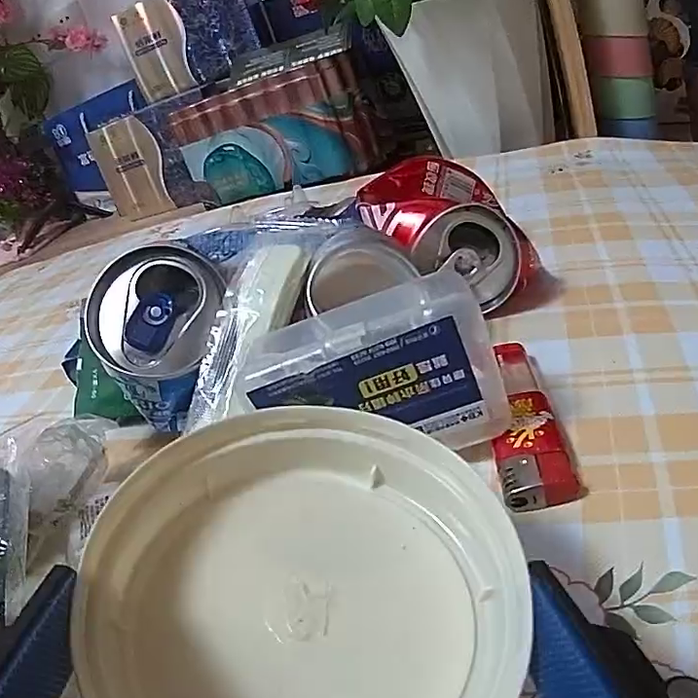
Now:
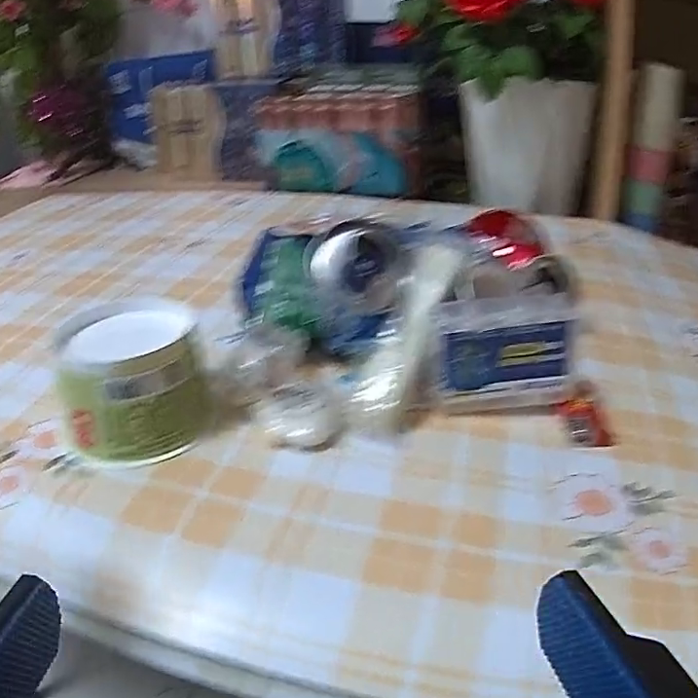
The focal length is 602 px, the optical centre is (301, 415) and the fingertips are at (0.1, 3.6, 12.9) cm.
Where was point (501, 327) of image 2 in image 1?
[342, 355]
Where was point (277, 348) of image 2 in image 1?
[47, 460]
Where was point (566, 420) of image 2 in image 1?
[498, 469]
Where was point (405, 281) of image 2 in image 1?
[223, 315]
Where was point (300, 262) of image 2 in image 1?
[91, 325]
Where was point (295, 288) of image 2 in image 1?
[98, 361]
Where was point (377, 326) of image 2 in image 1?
[190, 391]
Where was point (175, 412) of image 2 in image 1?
out of view
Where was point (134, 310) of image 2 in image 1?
out of view
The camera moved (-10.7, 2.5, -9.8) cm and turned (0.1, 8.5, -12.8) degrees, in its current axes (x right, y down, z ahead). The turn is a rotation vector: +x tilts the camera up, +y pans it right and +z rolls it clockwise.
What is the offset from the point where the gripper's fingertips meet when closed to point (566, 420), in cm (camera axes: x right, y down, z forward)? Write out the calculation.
Match in image 1: (498, 469)
Lens distortion: too large to triangulate
Depth ≈ 29.2 cm
Right of the camera ≈ 13.8 cm
Down from the camera ≈ 0.3 cm
Offset = (right, down, depth) - fingertips = (13.8, 0.3, 29.2) - (0.1, 3.6, 12.9) = (13.7, -3.3, 16.3) cm
Between the fingers? no
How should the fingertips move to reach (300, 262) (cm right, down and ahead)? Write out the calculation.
Match in image 1: (91, 325)
Lens distortion: small
Corrected for the turn = (91, 325) rotated by (-0.1, -8.5, 12.8) degrees = (13, 263)
Disparity in x = 13 - 300 = -287 px
Pixels from centre = 13 - 301 = -288 px
Depth = (focal length * move right - pixels from centre * move ahead) / disparity = (602 * (-10.7) - (-288) * (-9.8)) / (-287) = (-6441.4 - 2822.4) / (-287) = -9263.8 / (-287) = 32.3 cm
Right of the camera ≈ -0.1 cm
Down from the camera ≈ -8.4 cm
Offset = (right, down, depth) - fingertips = (-0.1, -8.4, 32.3) - (0.1, 3.6, 12.9) = (-0.2, -12.0, 19.4) cm
Between the fingers? no
